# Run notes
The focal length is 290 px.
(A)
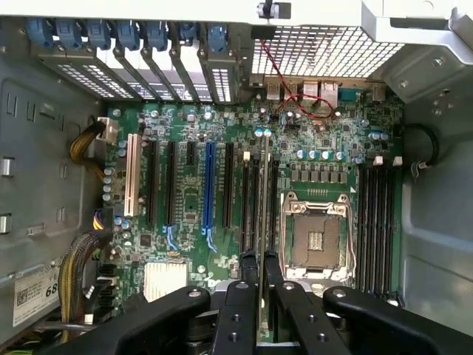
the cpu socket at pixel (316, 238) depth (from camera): 30.9 centimeters
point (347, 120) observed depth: 31.4 centimeters
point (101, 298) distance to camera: 30.5 centimeters
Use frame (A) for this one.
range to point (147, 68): 22.9 centimeters
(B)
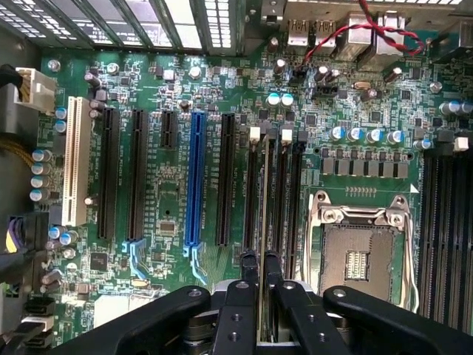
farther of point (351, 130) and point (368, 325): point (351, 130)
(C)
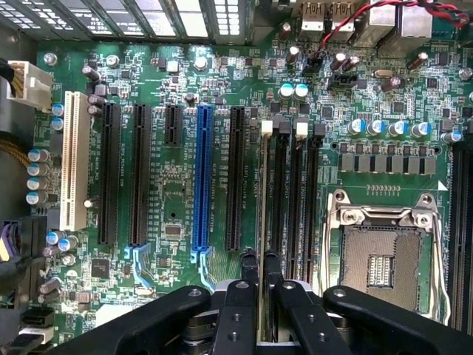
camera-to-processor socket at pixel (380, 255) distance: 18.5 centimeters
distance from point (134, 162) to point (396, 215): 16.9 centimeters
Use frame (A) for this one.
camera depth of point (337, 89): 30.0 centimeters
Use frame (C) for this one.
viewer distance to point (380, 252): 18.5 centimeters
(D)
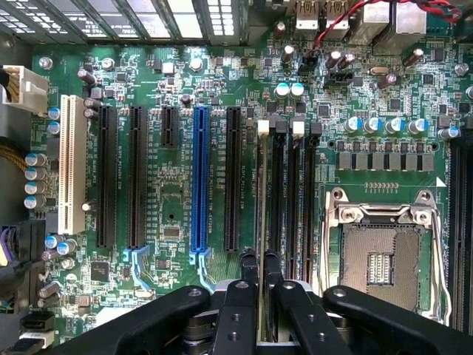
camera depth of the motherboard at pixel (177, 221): 19.0 centimeters
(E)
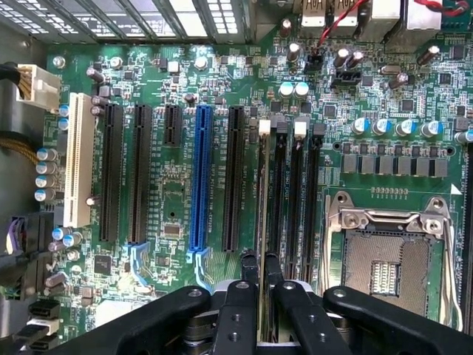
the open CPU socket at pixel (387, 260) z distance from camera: 17.4 centimeters
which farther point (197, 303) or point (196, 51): point (196, 51)
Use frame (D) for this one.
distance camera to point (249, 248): 18.7 centimeters
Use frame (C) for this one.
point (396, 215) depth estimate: 18.4 centimeters
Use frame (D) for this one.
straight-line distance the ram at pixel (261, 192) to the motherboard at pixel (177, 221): 5.7 centimeters
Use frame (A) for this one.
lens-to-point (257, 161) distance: 30.6 centimeters
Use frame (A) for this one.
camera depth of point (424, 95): 23.8 centimeters
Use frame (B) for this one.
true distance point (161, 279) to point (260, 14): 18.8 centimeters
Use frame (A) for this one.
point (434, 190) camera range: 26.4 centimeters
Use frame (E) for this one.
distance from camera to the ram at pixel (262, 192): 18.2 centimeters
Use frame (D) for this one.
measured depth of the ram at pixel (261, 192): 18.5 centimeters
